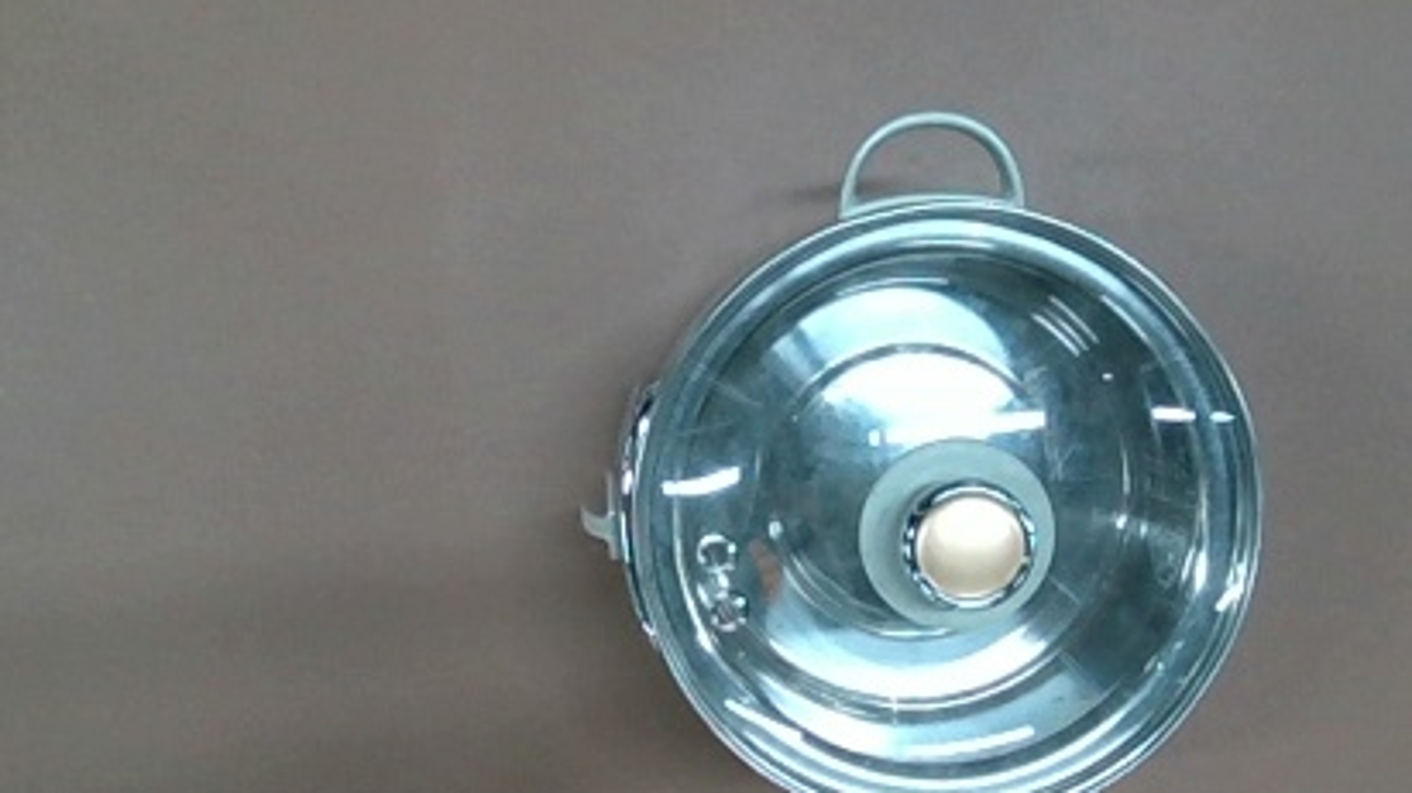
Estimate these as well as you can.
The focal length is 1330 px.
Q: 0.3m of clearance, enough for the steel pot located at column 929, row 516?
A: Yes.
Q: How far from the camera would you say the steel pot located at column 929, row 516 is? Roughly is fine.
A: Approx. 0.46m.
